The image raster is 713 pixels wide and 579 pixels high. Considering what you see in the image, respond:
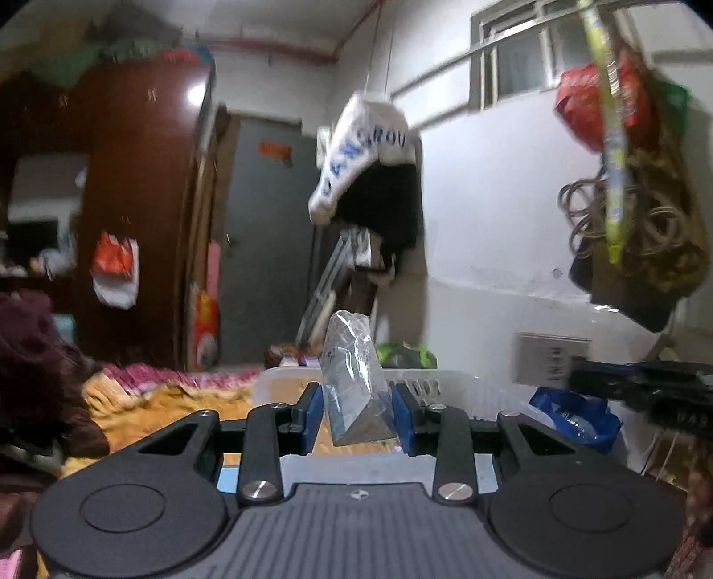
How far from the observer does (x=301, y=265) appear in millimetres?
2727

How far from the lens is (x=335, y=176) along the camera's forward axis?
1135mm

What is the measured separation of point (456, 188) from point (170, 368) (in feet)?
6.95

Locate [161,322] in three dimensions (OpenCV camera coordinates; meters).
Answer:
(-1.340, 0.047, 2.007)

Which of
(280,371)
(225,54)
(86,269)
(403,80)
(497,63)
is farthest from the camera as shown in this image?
(225,54)

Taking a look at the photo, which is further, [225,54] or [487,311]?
[225,54]

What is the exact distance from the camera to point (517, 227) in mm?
915

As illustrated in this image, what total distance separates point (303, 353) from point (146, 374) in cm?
90.3

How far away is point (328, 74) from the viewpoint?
8.466 ft

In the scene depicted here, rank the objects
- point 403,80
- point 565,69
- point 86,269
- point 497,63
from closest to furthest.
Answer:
point 565,69 → point 497,63 → point 403,80 → point 86,269

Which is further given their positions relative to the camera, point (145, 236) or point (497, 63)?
point (145, 236)

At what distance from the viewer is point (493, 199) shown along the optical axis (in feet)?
3.29

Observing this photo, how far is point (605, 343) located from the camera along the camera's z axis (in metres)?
0.65

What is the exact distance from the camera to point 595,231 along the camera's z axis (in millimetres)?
488

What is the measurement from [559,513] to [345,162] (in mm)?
1237

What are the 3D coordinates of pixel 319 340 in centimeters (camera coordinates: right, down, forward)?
(-21.2, 14.0, 188.2)

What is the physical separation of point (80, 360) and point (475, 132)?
1541mm

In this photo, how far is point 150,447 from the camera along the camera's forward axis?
0.08 m

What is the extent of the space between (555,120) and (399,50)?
1.32m

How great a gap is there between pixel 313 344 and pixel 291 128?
6.165ft

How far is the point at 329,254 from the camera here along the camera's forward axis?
2636 millimetres

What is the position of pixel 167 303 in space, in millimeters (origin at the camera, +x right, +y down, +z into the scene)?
(-1290, -84, 2007)

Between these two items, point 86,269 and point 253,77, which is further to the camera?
point 253,77
